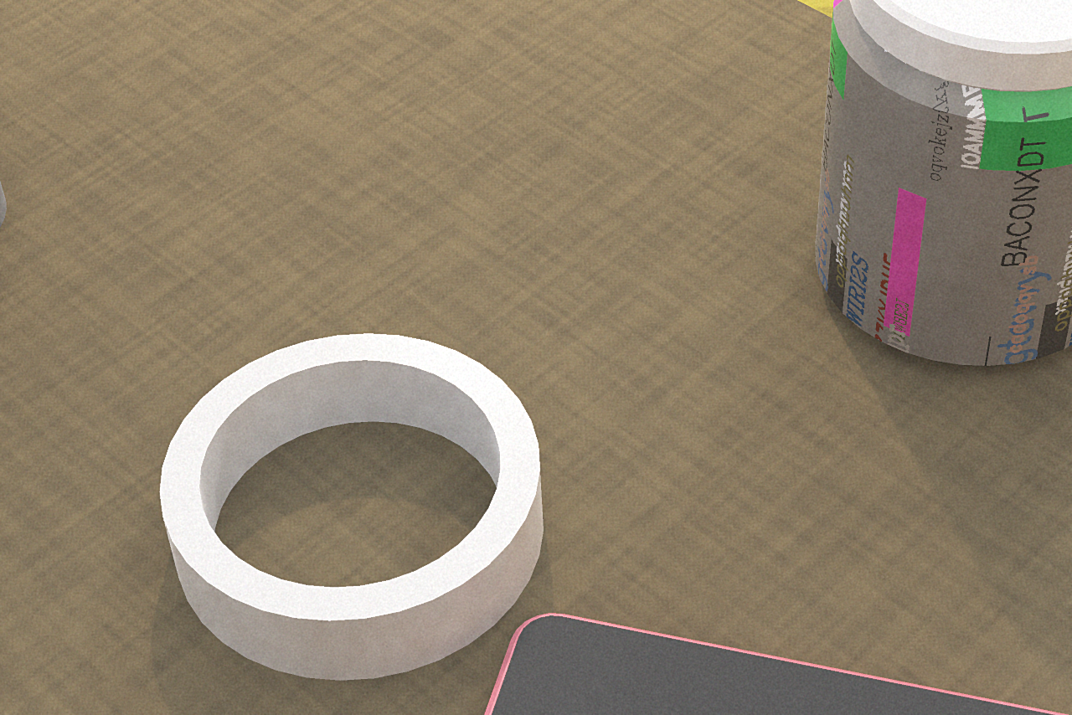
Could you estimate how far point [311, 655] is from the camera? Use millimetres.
The camera is 509mm from point [311, 655].
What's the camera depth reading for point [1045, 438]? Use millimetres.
About 561mm.
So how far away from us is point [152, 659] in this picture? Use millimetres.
Point [152, 659] sits about 522mm away.
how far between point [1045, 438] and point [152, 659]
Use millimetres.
Roughly 240mm.
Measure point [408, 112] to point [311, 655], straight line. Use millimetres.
~218mm
